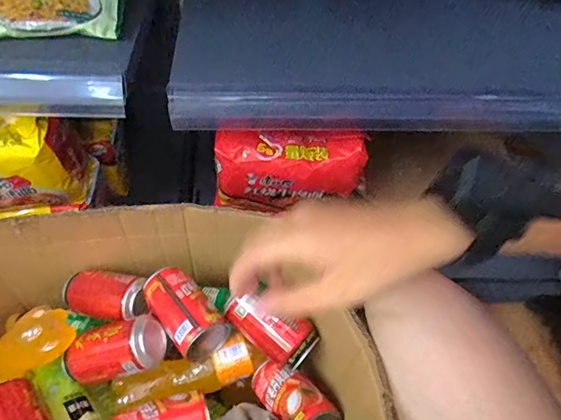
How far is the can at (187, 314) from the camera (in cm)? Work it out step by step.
Endpoints: (152, 274), (215, 352)
Real size ~ 12.7 cm
Size in pixels = sqrt((215 - 152)**2 + (352 - 274)**2) = 100 px
Focal length ~ 440 px
Depth = focal length * real size / size in pixels = 440 * 12.7 / 100 = 55.9 cm
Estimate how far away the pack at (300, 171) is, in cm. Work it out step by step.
Endpoints: (214, 160), (368, 160)
Real size ~ 21.1 cm
Size in pixels = 368 - 214 = 154 px
Depth = focal length * real size / size in pixels = 440 * 21.1 / 154 = 60.3 cm
